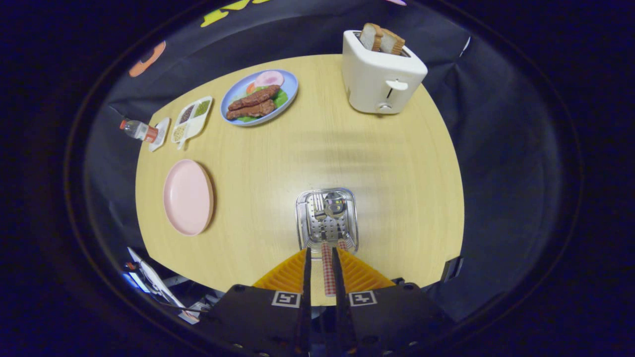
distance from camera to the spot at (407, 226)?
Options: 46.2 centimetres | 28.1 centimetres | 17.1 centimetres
28.1 centimetres
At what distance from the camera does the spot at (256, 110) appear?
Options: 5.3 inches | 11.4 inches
11.4 inches
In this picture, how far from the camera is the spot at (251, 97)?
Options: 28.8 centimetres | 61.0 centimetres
28.8 centimetres
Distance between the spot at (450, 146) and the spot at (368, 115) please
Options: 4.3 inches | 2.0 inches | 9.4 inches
9.4 inches
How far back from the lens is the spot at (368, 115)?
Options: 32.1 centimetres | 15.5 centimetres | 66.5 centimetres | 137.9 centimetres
32.1 centimetres
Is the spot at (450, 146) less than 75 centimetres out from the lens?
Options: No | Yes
Yes
